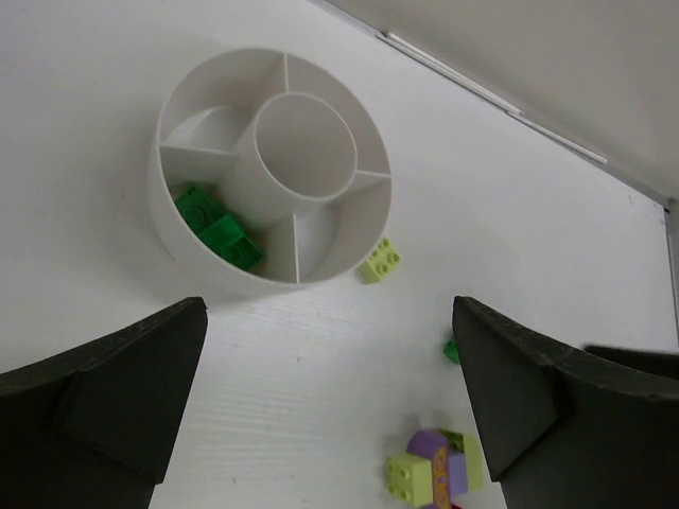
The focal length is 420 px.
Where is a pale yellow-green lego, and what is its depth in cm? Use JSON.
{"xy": [380, 259], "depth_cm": 36.1}
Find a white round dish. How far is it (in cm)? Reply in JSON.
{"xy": [250, 174], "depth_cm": 22.3}
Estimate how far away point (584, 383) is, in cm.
7.1
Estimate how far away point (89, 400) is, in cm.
8.3
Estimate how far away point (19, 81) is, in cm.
26.4
